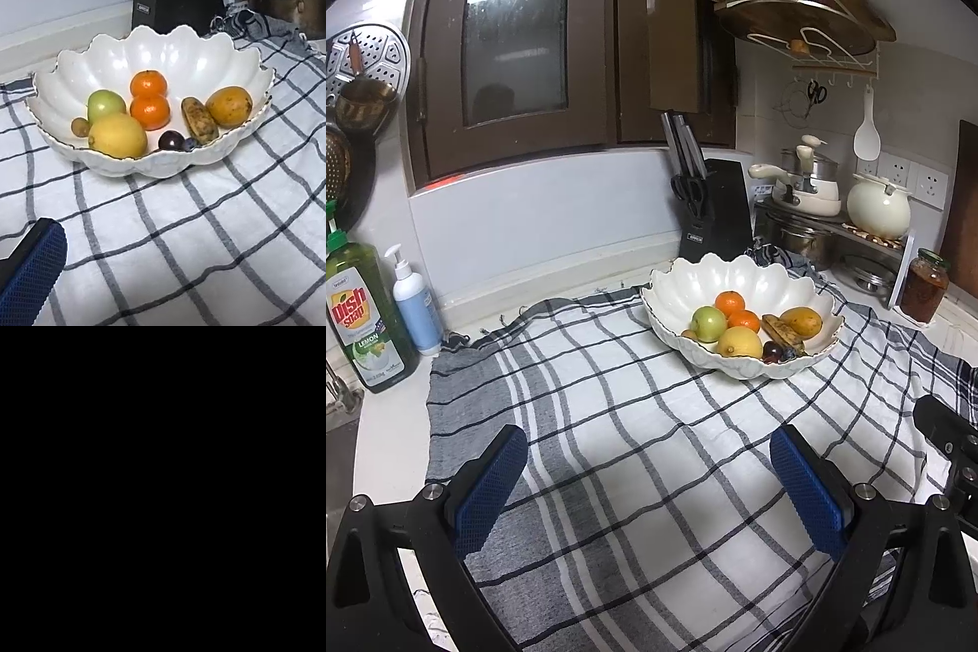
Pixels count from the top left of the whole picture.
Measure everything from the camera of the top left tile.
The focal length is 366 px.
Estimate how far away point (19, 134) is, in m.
0.43
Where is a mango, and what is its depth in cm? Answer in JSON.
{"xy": [229, 106], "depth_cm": 38.8}
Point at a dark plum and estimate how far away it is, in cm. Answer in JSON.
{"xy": [172, 140], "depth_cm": 37.7}
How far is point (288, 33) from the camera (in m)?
0.63
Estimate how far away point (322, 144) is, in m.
0.41
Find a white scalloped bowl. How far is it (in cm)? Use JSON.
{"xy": [110, 64], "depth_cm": 50.2}
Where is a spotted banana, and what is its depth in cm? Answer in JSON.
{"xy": [200, 118], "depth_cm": 39.6}
